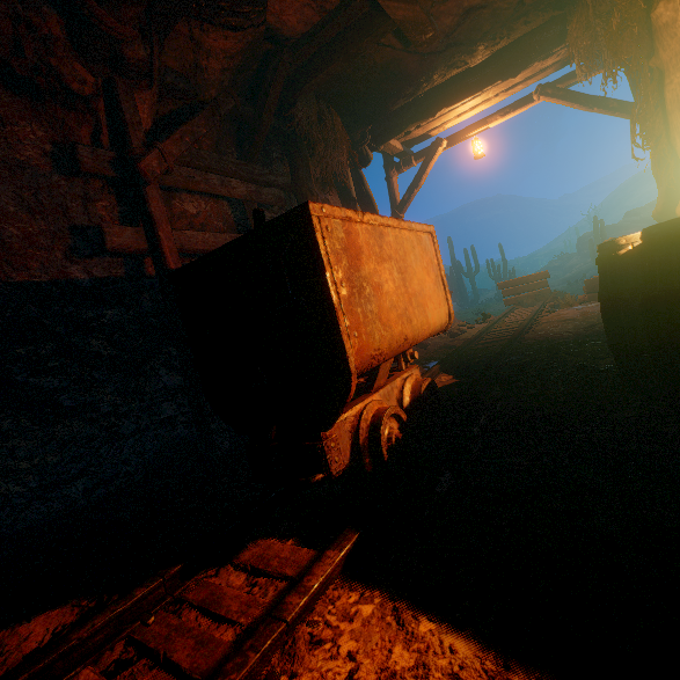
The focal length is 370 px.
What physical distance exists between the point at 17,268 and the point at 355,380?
3205mm

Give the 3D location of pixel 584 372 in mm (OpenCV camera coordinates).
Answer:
(1935, 259, 2987)

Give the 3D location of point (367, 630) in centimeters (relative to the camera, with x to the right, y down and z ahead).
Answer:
(8, 86, 107)

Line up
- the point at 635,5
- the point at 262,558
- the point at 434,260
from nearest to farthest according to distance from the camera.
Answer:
the point at 262,558 < the point at 434,260 < the point at 635,5

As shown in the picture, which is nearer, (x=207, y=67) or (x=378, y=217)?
(x=378, y=217)

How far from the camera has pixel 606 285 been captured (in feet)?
7.99

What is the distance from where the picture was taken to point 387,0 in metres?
3.85

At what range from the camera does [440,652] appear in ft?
3.02

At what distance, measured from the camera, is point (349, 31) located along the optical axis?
14.7ft

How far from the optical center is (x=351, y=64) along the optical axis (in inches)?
205

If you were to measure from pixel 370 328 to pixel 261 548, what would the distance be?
1.17 meters

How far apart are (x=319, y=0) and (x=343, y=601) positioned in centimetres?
530

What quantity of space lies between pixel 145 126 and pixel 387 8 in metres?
2.77

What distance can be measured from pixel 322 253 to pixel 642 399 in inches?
89.6

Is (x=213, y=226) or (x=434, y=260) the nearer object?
(x=434, y=260)

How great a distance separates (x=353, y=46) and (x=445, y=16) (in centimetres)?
132

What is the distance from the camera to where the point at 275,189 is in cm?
525

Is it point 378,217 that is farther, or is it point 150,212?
point 150,212

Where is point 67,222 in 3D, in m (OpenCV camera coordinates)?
(-2.50, -1.07, 3.37)

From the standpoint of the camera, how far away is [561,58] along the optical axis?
23.2 feet

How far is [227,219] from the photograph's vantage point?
5.00 m

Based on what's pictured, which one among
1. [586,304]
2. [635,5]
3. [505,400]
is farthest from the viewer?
[586,304]

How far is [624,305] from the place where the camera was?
231 cm
